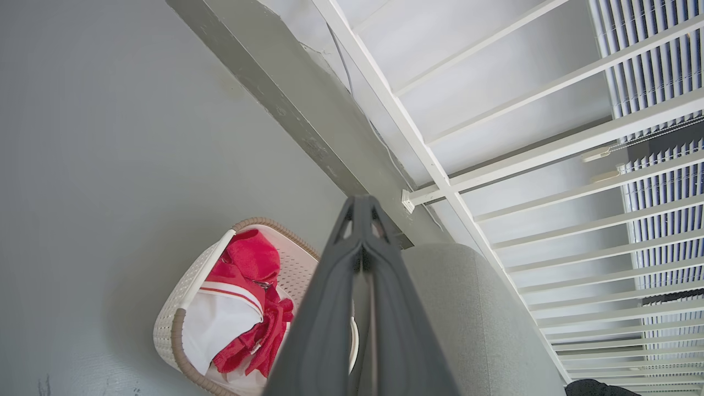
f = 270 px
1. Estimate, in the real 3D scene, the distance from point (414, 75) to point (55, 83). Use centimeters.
They're about 90.7cm apart.
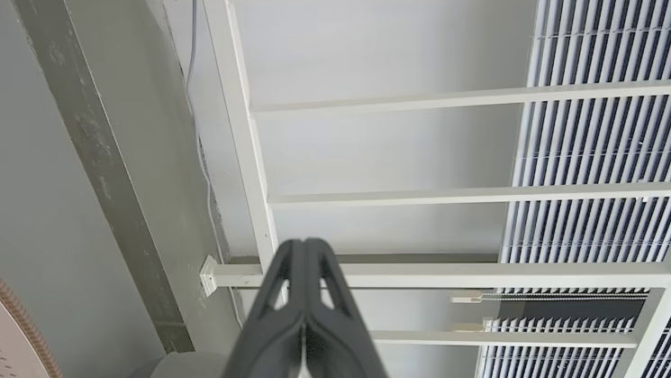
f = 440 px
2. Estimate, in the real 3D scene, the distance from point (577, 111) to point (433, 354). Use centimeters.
They're about 77.6cm apart.
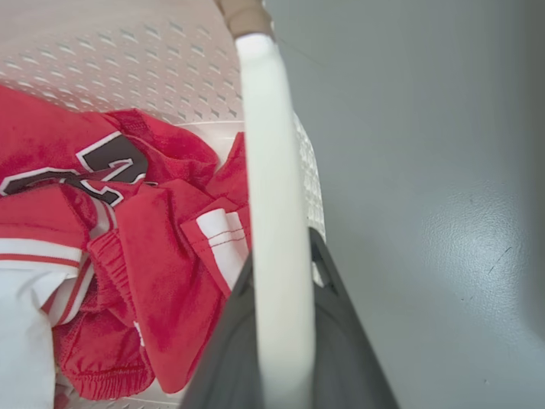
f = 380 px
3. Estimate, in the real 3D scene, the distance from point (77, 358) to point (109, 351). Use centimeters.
They're about 1.9cm apart.
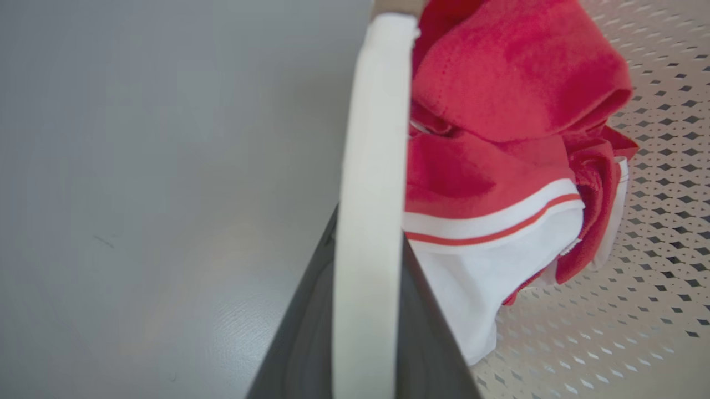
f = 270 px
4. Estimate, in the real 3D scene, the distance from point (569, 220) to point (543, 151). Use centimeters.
They're about 3.7cm apart.
